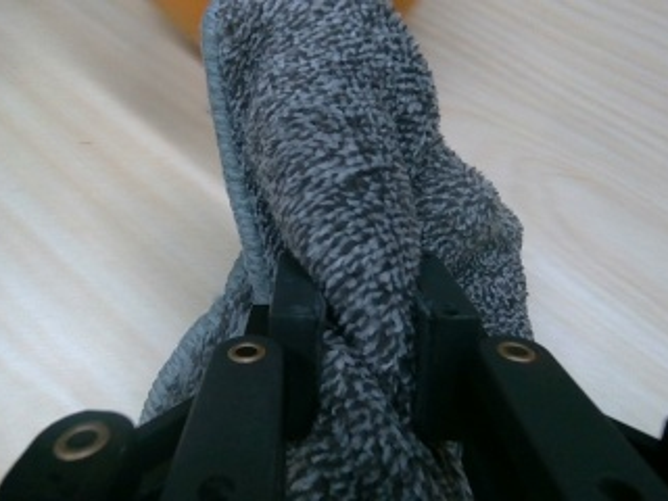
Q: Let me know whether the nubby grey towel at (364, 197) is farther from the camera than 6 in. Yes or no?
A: No.
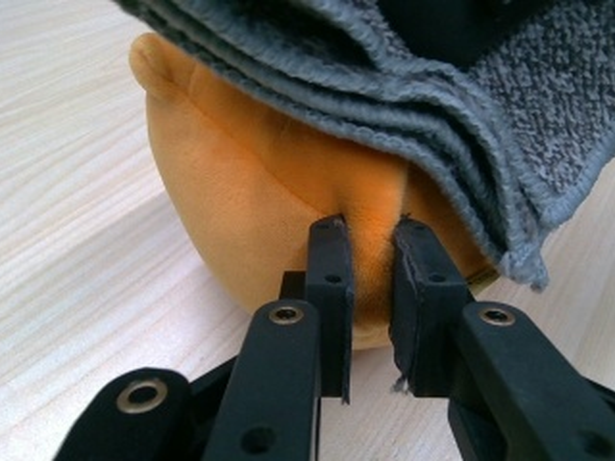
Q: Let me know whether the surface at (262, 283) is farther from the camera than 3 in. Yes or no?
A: Yes.
